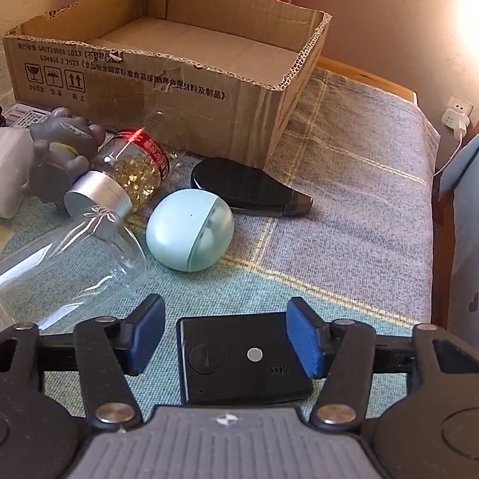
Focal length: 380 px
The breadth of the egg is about 50 mm.
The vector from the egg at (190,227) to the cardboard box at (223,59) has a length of 245 mm.
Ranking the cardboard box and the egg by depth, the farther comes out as the cardboard box.
